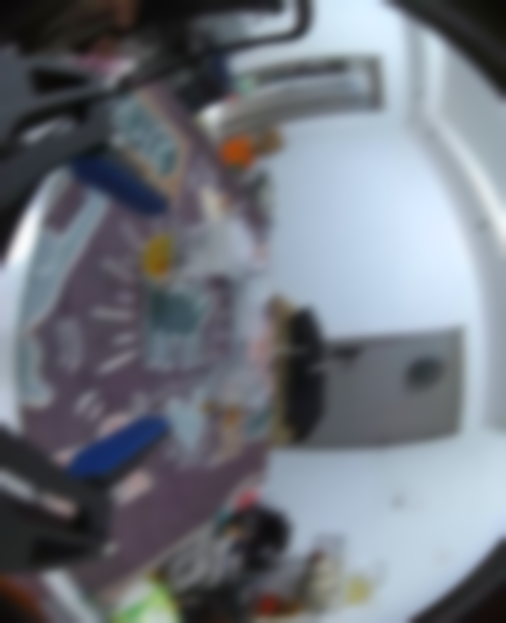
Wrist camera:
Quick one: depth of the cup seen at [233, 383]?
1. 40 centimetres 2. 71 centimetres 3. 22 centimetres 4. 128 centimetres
1. 40 centimetres
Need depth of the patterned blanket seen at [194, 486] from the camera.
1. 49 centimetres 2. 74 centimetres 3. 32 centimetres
3. 32 centimetres
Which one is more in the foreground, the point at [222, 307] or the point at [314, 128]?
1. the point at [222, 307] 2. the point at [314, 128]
1. the point at [222, 307]
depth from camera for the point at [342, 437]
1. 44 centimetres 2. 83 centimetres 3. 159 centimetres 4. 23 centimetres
3. 159 centimetres
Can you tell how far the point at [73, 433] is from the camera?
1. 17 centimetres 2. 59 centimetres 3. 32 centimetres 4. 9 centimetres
1. 17 centimetres
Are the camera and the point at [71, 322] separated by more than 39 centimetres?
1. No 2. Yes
1. No
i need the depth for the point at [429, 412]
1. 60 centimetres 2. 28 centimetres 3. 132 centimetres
3. 132 centimetres
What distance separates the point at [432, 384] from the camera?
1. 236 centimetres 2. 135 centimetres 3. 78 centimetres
2. 135 centimetres
